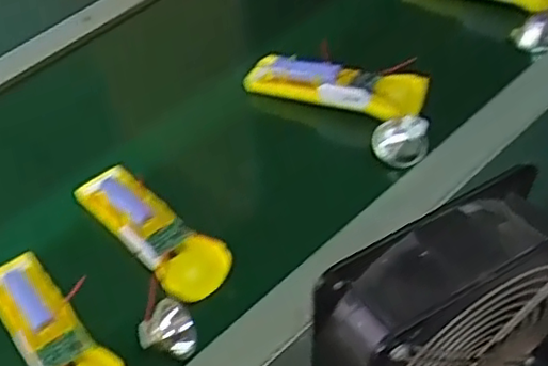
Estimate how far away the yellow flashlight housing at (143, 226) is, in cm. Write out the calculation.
Edge pixels: (100, 173), (216, 290)
Real size ≈ 13.1 cm
Size in pixels = √((216 - 100)² + (290 - 173)²) = 165 px
Focal length ≈ 700 px
Depth = focal length · real size / size in pixels = 700 · 13.1 / 165 = 55.6 cm
